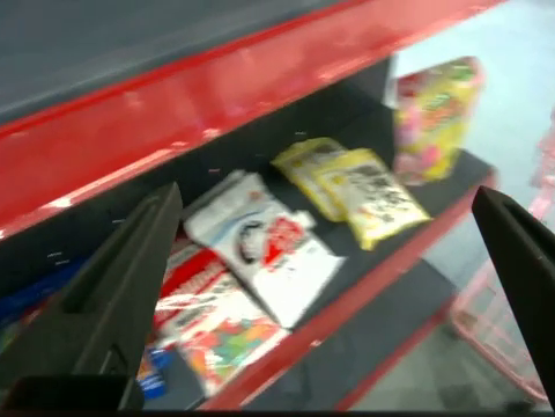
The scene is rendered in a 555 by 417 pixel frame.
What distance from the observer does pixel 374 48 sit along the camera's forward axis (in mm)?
245

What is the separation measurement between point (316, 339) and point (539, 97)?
1.85m

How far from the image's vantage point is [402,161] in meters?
0.66

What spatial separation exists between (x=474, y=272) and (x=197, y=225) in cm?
95.1

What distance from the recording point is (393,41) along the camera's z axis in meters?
0.25

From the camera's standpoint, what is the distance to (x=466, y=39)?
2.11 meters

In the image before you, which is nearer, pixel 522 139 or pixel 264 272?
pixel 264 272

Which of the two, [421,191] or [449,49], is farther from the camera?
[449,49]

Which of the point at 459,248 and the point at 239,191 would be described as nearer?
the point at 239,191

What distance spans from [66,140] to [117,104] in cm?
2.7

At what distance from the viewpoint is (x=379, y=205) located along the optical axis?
2.061ft

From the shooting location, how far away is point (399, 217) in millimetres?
618

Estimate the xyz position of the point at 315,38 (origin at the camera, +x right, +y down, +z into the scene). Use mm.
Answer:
(22, -97, 219)

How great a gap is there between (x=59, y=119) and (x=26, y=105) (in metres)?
0.02

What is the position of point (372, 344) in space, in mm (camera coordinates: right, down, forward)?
(231, 329, 891)

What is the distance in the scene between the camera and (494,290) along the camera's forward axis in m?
1.01

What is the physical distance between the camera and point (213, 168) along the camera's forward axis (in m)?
0.67

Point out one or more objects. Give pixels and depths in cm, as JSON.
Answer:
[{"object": "snack bags", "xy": [261, 243], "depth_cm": 56.8}]
